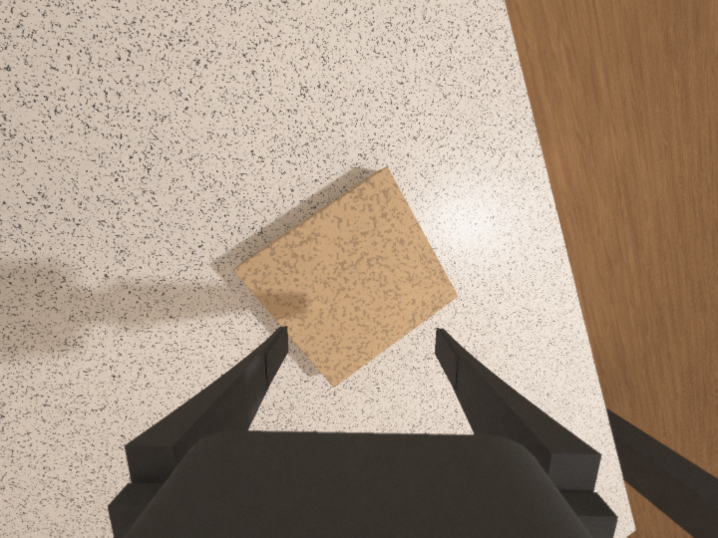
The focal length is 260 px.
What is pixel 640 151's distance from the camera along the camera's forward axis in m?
1.062

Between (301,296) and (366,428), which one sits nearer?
(301,296)

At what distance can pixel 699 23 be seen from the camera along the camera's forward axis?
3.268ft

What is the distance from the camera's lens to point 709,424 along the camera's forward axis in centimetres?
163.7

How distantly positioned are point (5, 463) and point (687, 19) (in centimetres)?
201.7

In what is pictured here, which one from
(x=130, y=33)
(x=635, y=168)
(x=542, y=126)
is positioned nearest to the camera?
(x=130, y=33)

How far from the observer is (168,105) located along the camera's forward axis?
0.183 m

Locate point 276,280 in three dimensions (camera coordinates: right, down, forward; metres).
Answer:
(-0.063, 0.009, 0.201)

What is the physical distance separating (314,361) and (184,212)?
6.13 inches

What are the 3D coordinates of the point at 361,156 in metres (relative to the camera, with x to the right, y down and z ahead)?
(0.002, -0.094, 0.220)

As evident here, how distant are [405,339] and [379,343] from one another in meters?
0.046

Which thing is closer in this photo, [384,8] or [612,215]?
[384,8]

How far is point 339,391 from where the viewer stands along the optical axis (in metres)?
0.264

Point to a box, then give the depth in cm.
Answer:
(350, 277), 21.4 cm

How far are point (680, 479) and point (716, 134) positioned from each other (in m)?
1.403

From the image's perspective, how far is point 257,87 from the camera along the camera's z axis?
19.3 centimetres

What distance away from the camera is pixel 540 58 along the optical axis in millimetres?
882

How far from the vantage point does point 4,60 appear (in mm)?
160
